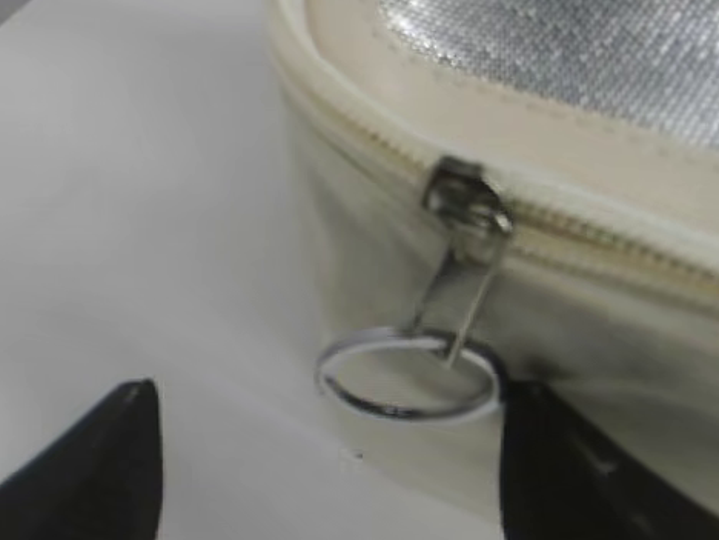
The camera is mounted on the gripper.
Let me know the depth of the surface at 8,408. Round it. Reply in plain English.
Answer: Along the camera's viewing axis, the surface at 8,408 is 20 cm out.
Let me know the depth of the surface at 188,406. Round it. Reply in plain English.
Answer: Along the camera's viewing axis, the surface at 188,406 is 20 cm out.
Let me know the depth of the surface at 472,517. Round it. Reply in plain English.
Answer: Along the camera's viewing axis, the surface at 472,517 is 19 cm out.
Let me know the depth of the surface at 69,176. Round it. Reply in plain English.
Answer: Along the camera's viewing axis, the surface at 69,176 is 25 cm out.
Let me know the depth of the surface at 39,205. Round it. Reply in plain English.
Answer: Along the camera's viewing axis, the surface at 39,205 is 24 cm out.
